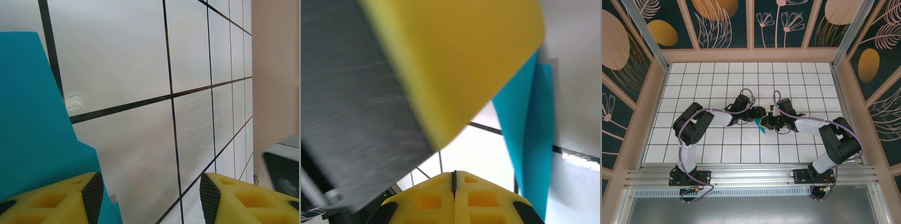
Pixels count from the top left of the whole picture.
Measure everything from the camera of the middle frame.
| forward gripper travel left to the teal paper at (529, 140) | 26mm |
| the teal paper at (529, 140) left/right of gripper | right |
